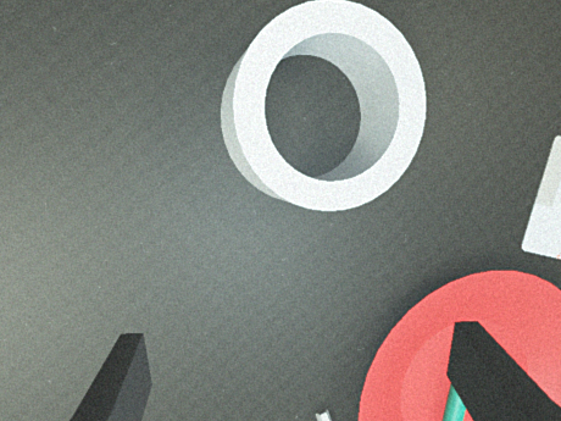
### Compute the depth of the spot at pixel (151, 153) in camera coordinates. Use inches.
10.3 in

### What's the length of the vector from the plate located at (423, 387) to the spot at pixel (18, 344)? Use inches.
10.9 in

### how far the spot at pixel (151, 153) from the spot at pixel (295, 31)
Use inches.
4.2 in

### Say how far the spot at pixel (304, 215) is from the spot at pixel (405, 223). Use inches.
2.9 in

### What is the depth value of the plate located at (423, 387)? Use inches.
12.8 in

